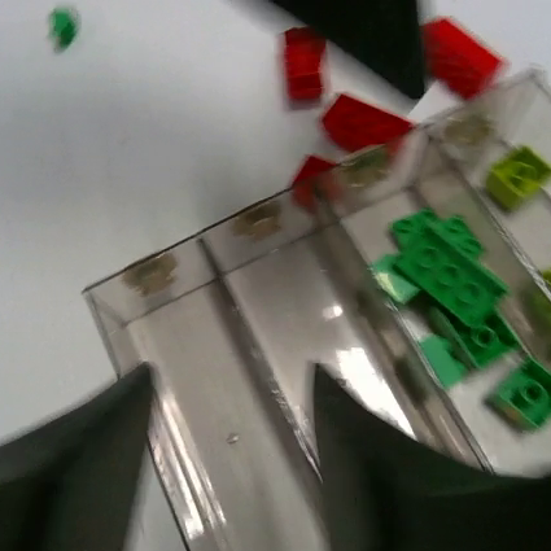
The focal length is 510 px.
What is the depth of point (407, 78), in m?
0.182
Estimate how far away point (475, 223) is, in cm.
31.4
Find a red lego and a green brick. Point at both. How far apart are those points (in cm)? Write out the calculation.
Red lego: at (462, 64), depth ~ 37.1 cm
Green brick: at (467, 291), depth ~ 30.5 cm
Offset in the image plane ~ 17.3 cm
Depth offset = 37.1 - 30.5 = 6.6 cm
Straight-line distance = sqrt(offset in the image plane**2 + depth offset**2) = sqrt(17.3**2 + 6.6**2) = 18.5 cm
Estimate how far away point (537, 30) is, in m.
0.403
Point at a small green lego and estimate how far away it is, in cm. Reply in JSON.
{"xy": [530, 394], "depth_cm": 30.7}
